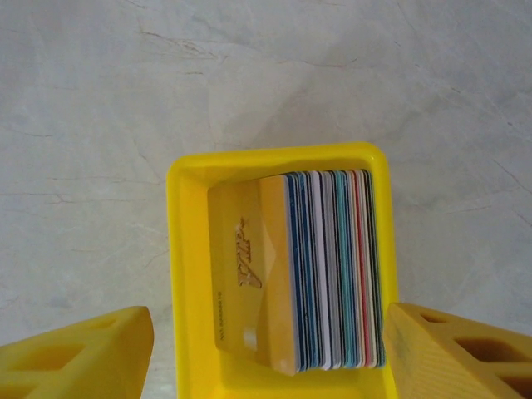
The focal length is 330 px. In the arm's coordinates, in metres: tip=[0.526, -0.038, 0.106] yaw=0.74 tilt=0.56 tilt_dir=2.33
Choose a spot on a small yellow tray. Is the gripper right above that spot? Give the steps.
Small yellow tray: pixel (187, 274)
Where the gripper would land: (268, 292)
Error right in the picture: about -0.036 m
Error up in the picture: about 0.008 m
Picture right, in the arm's axes = (cos(yaw), sin(yaw)) = (cos(0.74), sin(0.74)) = (0.738, 0.674)
Picture up, in the arm's axes = (-sin(yaw), cos(yaw)) = (-0.674, 0.738)
Move = error right * picture right + error up * picture up = -0.036 * (0.738, 0.674) + 0.008 * (-0.674, 0.738) = (-0.032, -0.018) m
Target = tip + move = (0.526, -0.038) + (-0.032, -0.018) = (0.494, -0.056) m
Length of the move = sqrt((-0.032)^2 + (-0.018)^2) = 0.037 m
Lined up (within 0.02 m)? 0.037 >= 0.02, so no
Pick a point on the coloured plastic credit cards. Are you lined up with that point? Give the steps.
Coloured plastic credit cards: pixel (324, 266)
Where the gripper would land: (268, 292)
Error right in the picture: about 0.024 m
Error up in the picture: about 0.011 m
Picture right, in the arm's axes = (cos(yaw), sin(yaw)) = (cos(0.74), sin(0.74)) = (0.738, 0.674)
Picture up, in the arm's axes = (-sin(yaw), cos(yaw)) = (-0.674, 0.738)
Move = error right * picture right + error up * picture up = 0.024 * (0.738, 0.674) + 0.011 * (-0.674, 0.738) = (0.010, 0.024) m
Target = tip + move = (0.526, -0.038) + (0.010, 0.024) = (0.536, -0.014) m
Length of the move = sqrt(0.010^2 + 0.024^2) = 0.026 m
Lined up (within 0.02 m)? 0.026 >= 0.02, so no
